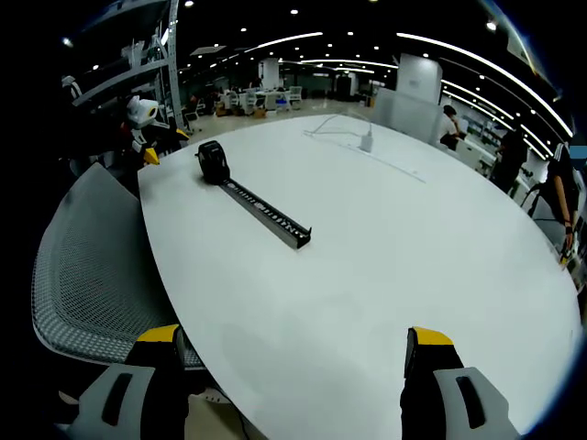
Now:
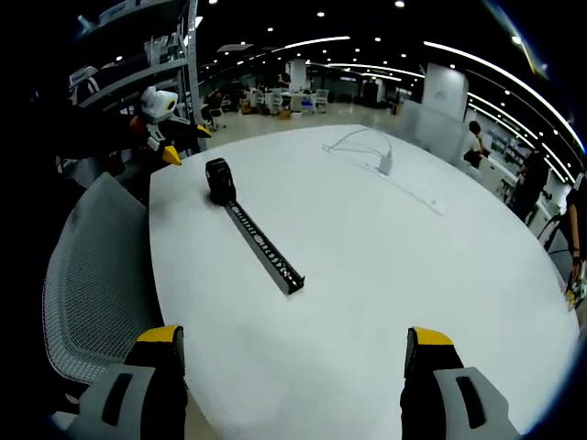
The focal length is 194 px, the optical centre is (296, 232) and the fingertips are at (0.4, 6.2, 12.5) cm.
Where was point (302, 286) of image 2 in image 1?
[309, 239]
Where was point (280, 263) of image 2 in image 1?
[284, 222]
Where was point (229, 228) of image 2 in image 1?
[227, 202]
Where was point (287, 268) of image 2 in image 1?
[292, 225]
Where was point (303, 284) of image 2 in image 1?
[310, 237]
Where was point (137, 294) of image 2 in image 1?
[135, 269]
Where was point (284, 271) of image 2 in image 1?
[290, 228]
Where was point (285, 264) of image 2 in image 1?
[290, 222]
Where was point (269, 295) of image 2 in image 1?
[275, 252]
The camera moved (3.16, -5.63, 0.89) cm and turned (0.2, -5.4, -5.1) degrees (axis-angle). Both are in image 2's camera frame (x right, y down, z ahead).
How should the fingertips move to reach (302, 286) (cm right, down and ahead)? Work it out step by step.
Same point in image 1: (309, 239)
Lens distortion: small
Without the rotation = (309, 239) rotated by (-0.2, 5.4, 5.1) degrees = (327, 242)
Shift in y = 242 - 286 = -44 px
Pixels from centre = 242 - 232 = 10 px
Depth = (focal length * move down - pixels from centre * move ahead) / shift = (194 * (-5.63) - 10 * 0.89) / (-44) = (-1092.22 - 8.9) / (-44) = -1101.12 / (-44) = 25.0 cm
Right of the camera = (x - centre x) * depth / focal length = (302 - 296) * 25.0 / 194 = 0.8 cm
Down from the camera = (y - centre y) * depth / focal length = (286 - 232) * 25.0 / 194 = 7.0 cm
From the fingertips = (right, down, depth) - fingertips = (0.8, 7.0, 25.0) - (0.4, 6.2, 12.5) = (0.4, 0.8, 12.5) cm
Would the fingertips close on that exact spot? no
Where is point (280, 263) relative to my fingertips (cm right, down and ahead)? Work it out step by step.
Same point in image 1: (284, 222)
Lens distortion: small
Without the rotation = (284, 222) rotated by (-0.2, 5.4, 5.1) degrees = (303, 222)
Shift in y = 222 - 263 = -41 px
Pixels from centre = 222 - 232 = -10 px
Depth = (focal length * move down - pixels from centre * move ahead) / shift = (194 * (-5.63) - (-10) * 0.89) / (-41) = (-1092.22 - (-8.9)) / (-41) = -1083.32 / (-41) = 26.4 cm
Right of the camera = (x - centre x) * depth / focal length = (280 - 296) * 26.4 / 194 = -2.2 cm
Down from the camera = (y - centre y) * depth / focal length = (263 - 232) * 26.4 / 194 = 4.2 cm
From the fingertips = (right, down, depth) - fingertips = (-2.2, 4.2, 26.4) - (0.4, 6.2, 12.5) = (-2.6, -2.0, 13.9) cm
Would the fingertips close on that exact spot? no
